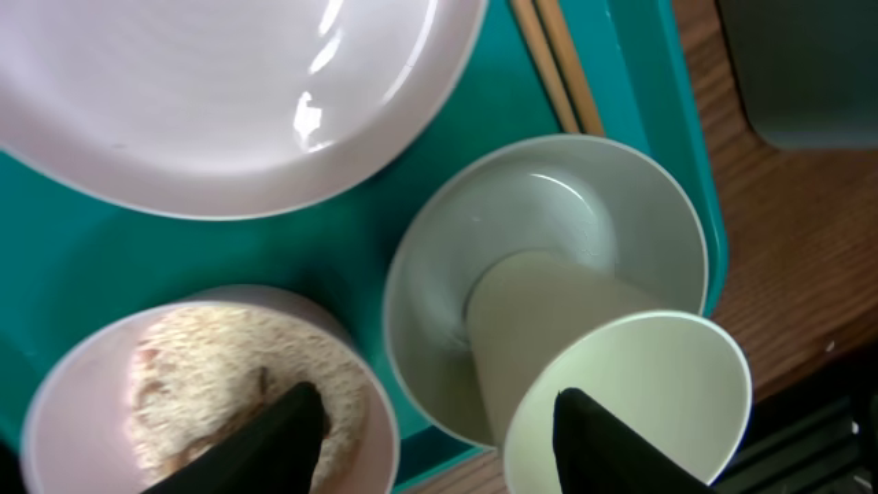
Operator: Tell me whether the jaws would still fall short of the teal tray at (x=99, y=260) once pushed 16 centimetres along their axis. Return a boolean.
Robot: false
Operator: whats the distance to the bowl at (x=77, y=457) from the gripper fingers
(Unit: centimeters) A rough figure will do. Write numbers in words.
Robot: fifteen centimetres
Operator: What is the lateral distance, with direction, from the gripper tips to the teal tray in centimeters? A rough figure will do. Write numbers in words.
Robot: thirteen centimetres to the left
